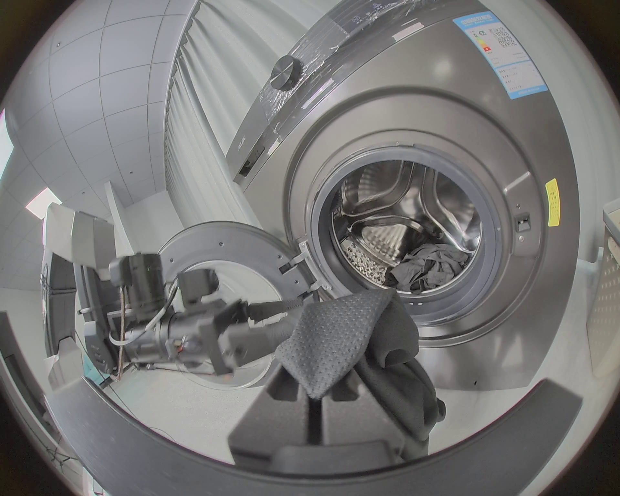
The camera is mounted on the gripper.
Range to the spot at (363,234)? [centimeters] Roughly 63.2 cm
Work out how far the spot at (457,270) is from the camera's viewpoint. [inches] Roughly 12.0 in
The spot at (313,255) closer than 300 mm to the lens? No
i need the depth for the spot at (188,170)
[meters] Roughly 1.740 m
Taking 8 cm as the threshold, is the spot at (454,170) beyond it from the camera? Yes
